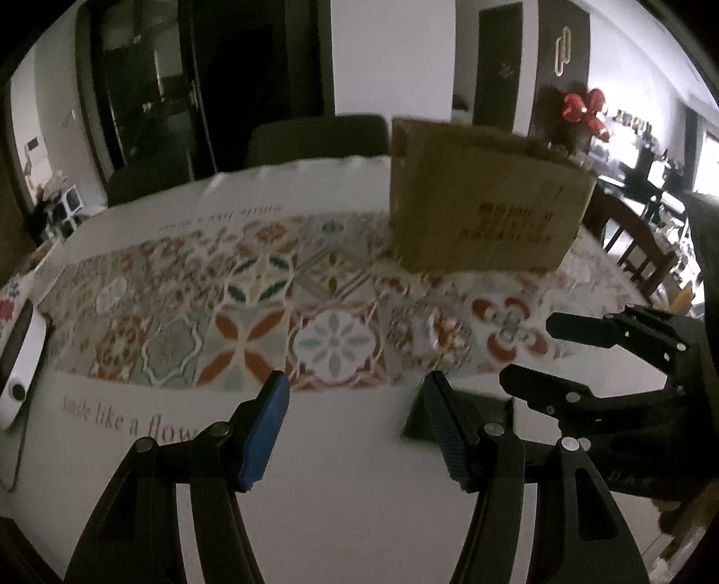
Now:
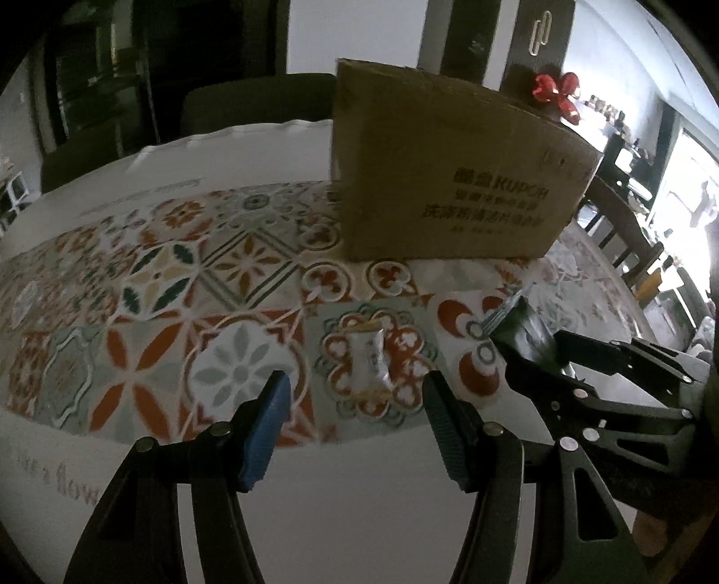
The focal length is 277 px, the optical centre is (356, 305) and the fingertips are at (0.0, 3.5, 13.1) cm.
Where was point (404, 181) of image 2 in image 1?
[444, 215]
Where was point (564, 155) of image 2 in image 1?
[561, 186]
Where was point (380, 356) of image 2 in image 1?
[431, 332]
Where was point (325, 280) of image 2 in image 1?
[391, 283]
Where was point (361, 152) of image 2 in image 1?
[416, 198]
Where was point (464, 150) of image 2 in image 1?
[484, 189]
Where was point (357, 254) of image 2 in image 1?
[413, 267]
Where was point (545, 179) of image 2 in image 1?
[548, 206]
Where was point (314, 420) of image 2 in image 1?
[387, 370]
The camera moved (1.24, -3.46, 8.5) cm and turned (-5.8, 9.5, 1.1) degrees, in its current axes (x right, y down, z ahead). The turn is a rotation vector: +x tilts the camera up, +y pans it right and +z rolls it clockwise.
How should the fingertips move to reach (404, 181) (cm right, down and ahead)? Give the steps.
Same point in image 1: (444, 215)
Lens distortion: small
Corrected for the turn = (444, 215) rotated by (5.8, -9.5, -1.1) degrees = (396, 186)
Parallax in x = 396 - 404 = -8 px, too small to triangulate
Depth ≈ 16.8 cm
Right of the camera ≈ 3.2 cm
Down from the camera ≈ -8.2 cm
Offset = (right, down, depth) - fingertips = (3.2, -8.2, 16.8) - (0.0, 3.5, 13.1) = (3.2, -11.7, 3.7) cm
Would closing now pinch that exact spot? no
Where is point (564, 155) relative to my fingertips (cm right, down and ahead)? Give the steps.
Same point in image 1: (561, 186)
Lens distortion: large, but it mostly cancels out here
Corrected for the turn = (561, 186) rotated by (5.8, -9.5, -1.1) degrees = (502, 162)
Parallax in x = 502 - 564 = -62 px
Pixels from centre = 502 - 356 = 146 px
Depth = (focal length × move right - pixels from centre × move ahead) / parallax = (277 × 1.24 - 146 × 8.5) / (-62) = (343.48 - 1241) / (-62) = -897.52 / (-62) = 14.5 cm
Right of the camera ≈ 16.2 cm
Down from the camera ≈ -11.7 cm
Offset = (right, down, depth) - fingertips = (16.2, -11.7, 14.5) - (0.0, 3.5, 13.1) = (16.2, -15.2, 1.4) cm
Would closing now pinch that exact spot? no
